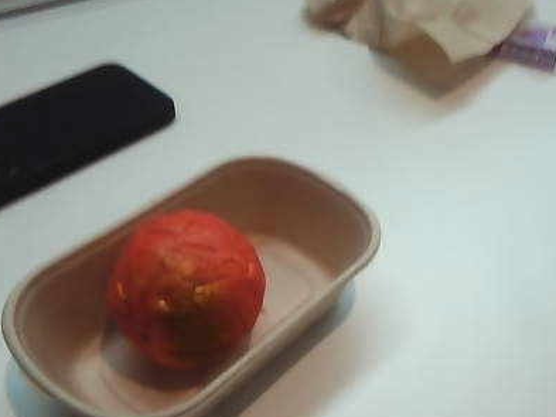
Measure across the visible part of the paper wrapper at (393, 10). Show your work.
Physical span ≈ 18.5 cm
Opposite edges: (305, 4), (521, 20)
Span in pixels = √((521 - 305)² + (20 - 4)²) = 217 px
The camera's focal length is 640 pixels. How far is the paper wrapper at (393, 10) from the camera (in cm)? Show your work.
Distance from the camera = focal length × physical span / span in pixels = 640 × 18.5 / 217 = 54.6 cm
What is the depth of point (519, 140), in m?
0.477
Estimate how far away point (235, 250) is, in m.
0.299
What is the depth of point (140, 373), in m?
0.324
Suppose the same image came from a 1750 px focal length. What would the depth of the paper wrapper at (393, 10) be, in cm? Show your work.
Distance from the camera = focal length × physical span / span in pixels = 1750 × 18.5 / 217 = 149.2 cm
